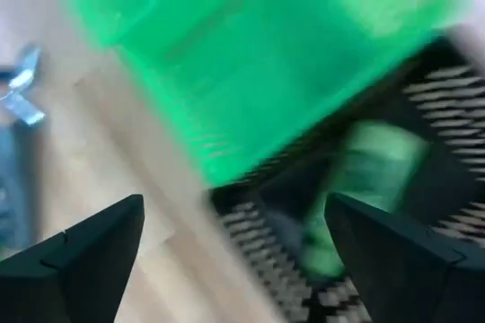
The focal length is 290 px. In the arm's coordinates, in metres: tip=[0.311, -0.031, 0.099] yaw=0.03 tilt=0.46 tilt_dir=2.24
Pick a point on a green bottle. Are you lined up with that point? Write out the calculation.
Green bottle: at (359, 189)
Spot straight below the gripper: (271, 187)
Error right in the picture ≈ 0.054 m
Error up in the picture ≈ 0.002 m
Picture right, in the arm's axes = (cos(yaw), sin(yaw)) = (cos(0.03), sin(0.03)) = (1.000, 0.030)
Picture up, in the arm's axes = (-sin(yaw), cos(yaw)) = (-0.030, 1.000)
Move = error right × picture right + error up × picture up = 0.054 × (1.000, 0.030) + 0.002 × (-0.030, 1.000) = (0.054, 0.004) m
Target = tip + move = (0.311, -0.031) + (0.054, 0.004) = (0.365, -0.027) m
Distance to move = √(0.054² + 0.004²) = 0.054 m
Lined up (within 0.02 m)? 0.054 ≥ 0.02, so no
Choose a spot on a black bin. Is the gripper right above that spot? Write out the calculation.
Black bin: at (431, 135)
Spot straight below the gripper: (271, 187)
Error right in the picture ≈ 0.101 m
Error up in the picture ≈ 0.036 m
Picture right, in the arm's axes = (cos(yaw), sin(yaw)) = (cos(0.03), sin(0.03)) = (1.000, 0.030)
Picture up, in the arm's axes = (-sin(yaw), cos(yaw)) = (-0.030, 1.000)
Move = error right × picture right + error up × picture up = 0.101 × (1.000, 0.030) + 0.036 × (-0.030, 1.000) = (0.100, 0.039) m
Target = tip + move = (0.311, -0.031) + (0.100, 0.039) = (0.411, 0.008) m
Distance to move = √(0.100² + 0.039²) = 0.107 m
Lined up (within 0.02 m)? 0.107 ≥ 0.02, so no
